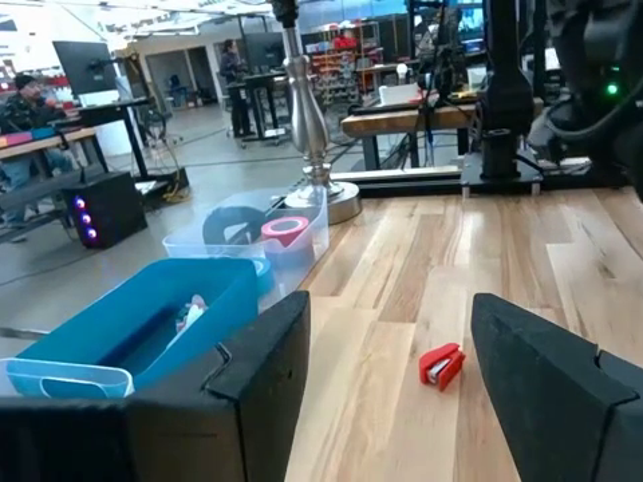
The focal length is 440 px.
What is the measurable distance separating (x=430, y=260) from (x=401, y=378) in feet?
0.71

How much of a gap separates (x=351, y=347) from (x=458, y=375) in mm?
103

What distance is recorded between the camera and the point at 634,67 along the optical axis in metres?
0.36

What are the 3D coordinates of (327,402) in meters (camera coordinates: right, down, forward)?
(0.005, 0.129, 0.345)

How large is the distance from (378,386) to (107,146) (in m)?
4.68

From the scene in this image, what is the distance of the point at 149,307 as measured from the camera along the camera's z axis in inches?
18.75

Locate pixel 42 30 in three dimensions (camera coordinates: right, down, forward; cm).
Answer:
(-243.6, -184.7, 397.3)

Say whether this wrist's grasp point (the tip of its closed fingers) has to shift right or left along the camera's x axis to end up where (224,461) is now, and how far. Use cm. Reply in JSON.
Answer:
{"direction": "left", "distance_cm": 3.1}

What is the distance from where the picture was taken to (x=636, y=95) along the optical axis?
384mm

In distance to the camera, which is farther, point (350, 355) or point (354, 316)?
point (354, 316)

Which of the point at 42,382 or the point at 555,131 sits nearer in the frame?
the point at 42,382

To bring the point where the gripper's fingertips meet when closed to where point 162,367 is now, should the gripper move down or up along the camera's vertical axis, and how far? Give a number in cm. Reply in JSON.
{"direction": "down", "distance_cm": 7.0}

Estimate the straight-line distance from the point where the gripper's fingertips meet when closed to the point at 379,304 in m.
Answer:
0.36

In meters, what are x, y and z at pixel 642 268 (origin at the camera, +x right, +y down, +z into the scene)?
(0.341, 0.029, 0.433)

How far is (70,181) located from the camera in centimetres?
356.0

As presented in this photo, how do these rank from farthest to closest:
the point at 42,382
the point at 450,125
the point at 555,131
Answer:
the point at 450,125
the point at 555,131
the point at 42,382

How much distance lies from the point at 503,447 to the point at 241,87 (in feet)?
18.41

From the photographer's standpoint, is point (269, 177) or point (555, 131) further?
point (269, 177)

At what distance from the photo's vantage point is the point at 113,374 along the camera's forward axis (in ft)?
0.94

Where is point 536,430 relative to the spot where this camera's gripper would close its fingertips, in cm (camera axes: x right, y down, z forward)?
(2.0, 1.3, -3.5)

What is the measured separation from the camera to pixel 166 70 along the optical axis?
529.1cm

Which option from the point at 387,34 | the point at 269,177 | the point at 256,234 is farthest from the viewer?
the point at 269,177

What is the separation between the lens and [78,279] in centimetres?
308.1

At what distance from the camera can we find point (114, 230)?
360.8 centimetres

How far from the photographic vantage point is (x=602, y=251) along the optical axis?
1.575 feet

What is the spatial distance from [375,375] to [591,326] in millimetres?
197

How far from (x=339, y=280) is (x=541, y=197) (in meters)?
0.38
